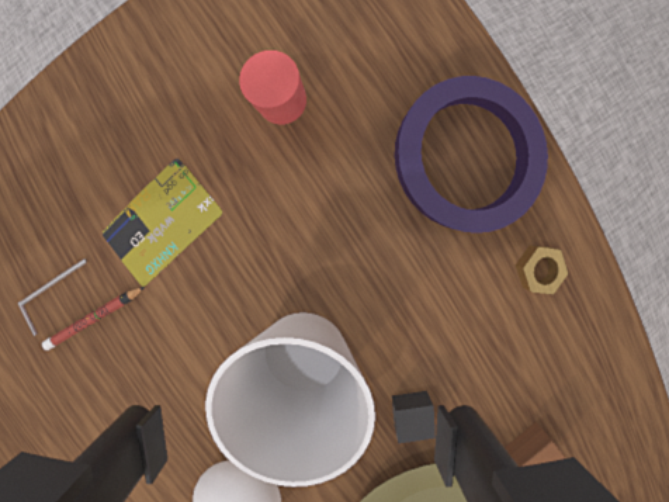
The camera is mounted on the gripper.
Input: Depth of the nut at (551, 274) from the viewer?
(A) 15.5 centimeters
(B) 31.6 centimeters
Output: (B) 31.6 centimeters
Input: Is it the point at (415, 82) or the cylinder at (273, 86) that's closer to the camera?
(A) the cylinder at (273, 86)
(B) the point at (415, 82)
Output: (A) the cylinder at (273, 86)
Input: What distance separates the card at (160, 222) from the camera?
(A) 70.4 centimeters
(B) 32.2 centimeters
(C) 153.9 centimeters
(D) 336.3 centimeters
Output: (B) 32.2 centimeters
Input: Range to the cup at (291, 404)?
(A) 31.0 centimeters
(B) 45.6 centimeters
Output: (A) 31.0 centimeters
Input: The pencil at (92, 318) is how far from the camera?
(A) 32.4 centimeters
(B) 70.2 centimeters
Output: (A) 32.4 centimeters
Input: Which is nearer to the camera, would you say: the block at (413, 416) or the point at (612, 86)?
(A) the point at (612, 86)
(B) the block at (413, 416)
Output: (B) the block at (413, 416)
